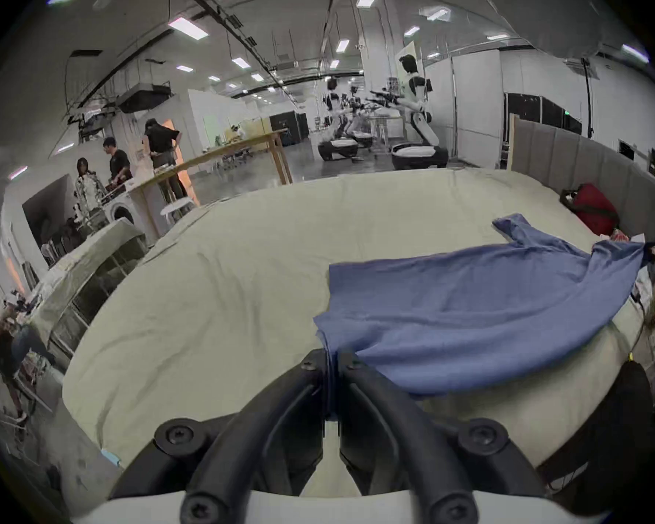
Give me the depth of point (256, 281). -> Approximately 43.6 cm.
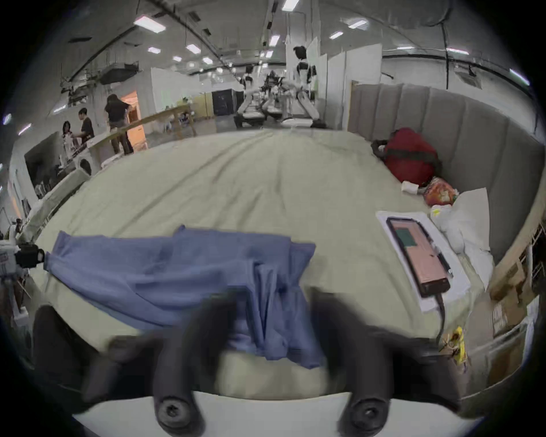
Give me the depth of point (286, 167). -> Approximately 44.5 cm.
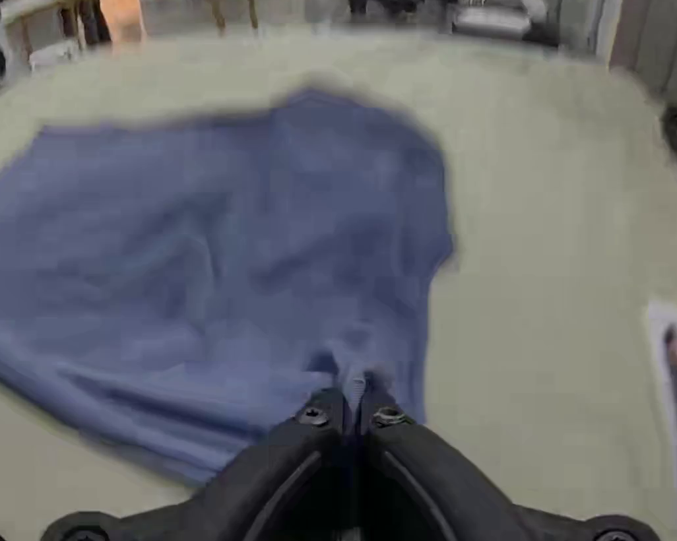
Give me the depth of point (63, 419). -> Approximately 19.1 cm.
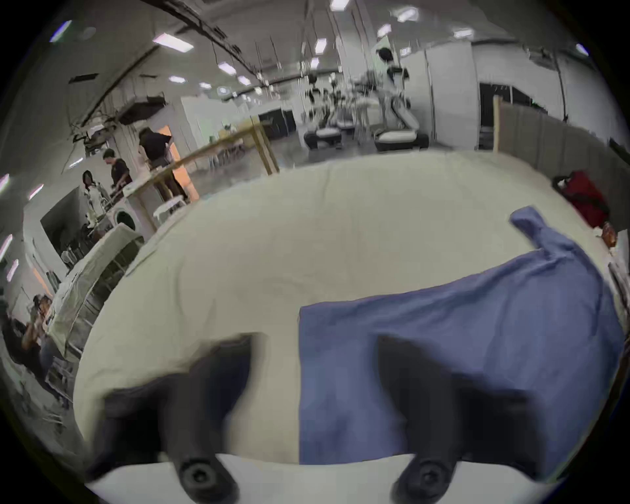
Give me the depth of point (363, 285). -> Approximately 24.8 cm.
